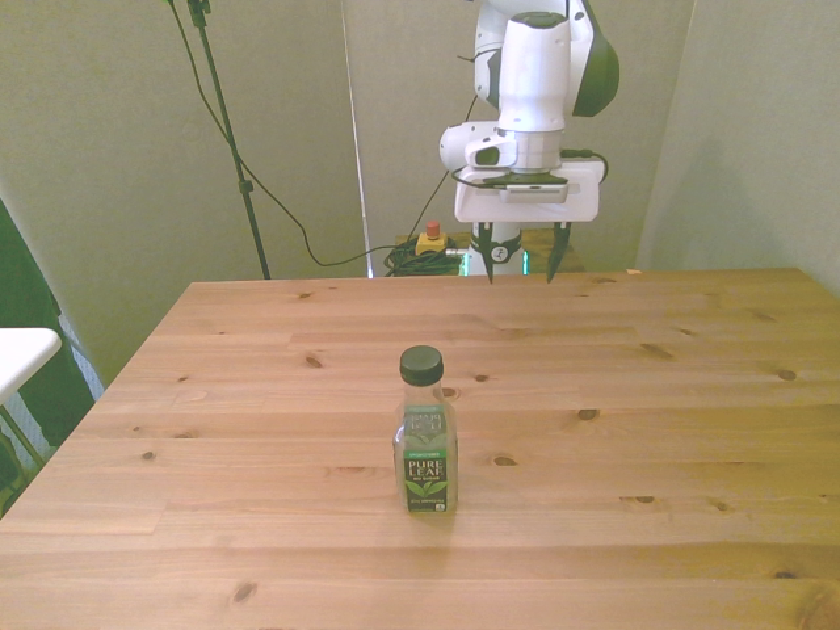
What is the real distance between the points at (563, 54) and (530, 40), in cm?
4.3
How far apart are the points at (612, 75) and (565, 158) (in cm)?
12.7
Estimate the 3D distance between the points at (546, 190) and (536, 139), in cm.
8.1
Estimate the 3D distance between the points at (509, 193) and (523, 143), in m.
0.074
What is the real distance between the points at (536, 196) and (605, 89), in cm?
16.9
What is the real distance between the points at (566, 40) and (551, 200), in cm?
19.4
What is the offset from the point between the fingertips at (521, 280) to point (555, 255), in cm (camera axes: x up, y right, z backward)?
3.4, 4.3, 3.2
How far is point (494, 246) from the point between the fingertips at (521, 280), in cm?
7.5
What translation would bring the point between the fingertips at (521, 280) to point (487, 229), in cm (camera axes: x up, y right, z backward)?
7.0, -5.8, 4.6
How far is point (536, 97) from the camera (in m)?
0.622
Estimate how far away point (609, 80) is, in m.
0.689
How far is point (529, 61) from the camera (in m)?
0.606
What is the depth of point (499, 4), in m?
0.814
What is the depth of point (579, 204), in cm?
70.4
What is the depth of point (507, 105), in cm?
64.9
